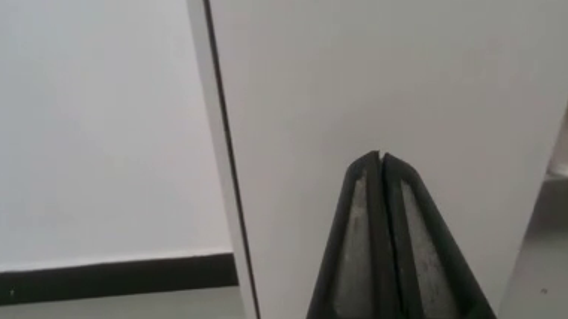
I'm wondering how far the surface at (316, 29) is from the surface at (154, 111). A rough figure will do.
Answer: 36 cm
I'm wondering how far the surface at (367, 109) is from the surface at (328, 61). A rough figure will do.
Answer: 4 cm
I'm wondering how far the surface at (565, 236) is from the surface at (30, 143). A rough figure will do.
Answer: 67 cm
